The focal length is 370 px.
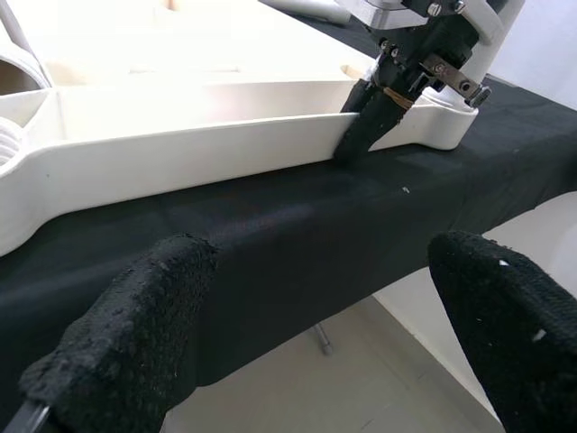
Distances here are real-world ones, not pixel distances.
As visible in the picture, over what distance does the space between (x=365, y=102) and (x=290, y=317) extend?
0.153 metres

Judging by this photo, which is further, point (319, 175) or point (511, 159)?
point (511, 159)

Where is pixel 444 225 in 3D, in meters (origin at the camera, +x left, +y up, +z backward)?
(-0.137, -0.009, -0.319)

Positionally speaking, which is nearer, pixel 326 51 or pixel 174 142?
pixel 174 142

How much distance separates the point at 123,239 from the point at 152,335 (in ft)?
0.375

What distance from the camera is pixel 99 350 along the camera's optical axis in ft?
0.181

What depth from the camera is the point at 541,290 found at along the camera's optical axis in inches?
2.58

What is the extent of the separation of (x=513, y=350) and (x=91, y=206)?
0.578 feet

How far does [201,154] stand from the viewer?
0.189m

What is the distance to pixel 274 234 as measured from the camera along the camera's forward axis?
0.202 metres

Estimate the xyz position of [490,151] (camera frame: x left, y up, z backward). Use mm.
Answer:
(-197, 63, -352)

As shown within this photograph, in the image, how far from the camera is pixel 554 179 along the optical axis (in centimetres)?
45.8

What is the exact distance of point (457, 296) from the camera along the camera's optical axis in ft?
0.281

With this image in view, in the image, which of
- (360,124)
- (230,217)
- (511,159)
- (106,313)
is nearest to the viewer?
(106,313)

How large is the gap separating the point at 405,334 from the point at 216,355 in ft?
2.624

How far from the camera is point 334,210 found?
0.738 feet

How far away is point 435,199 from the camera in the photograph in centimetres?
28.8

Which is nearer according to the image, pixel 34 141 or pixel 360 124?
pixel 34 141

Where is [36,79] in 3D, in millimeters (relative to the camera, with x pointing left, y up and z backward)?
(119, 65, -173)

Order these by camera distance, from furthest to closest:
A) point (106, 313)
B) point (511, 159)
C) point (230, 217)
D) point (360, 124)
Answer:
point (511, 159)
point (360, 124)
point (230, 217)
point (106, 313)

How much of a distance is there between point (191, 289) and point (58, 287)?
94 mm

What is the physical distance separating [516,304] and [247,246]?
142 mm

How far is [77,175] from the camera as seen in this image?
0.519ft
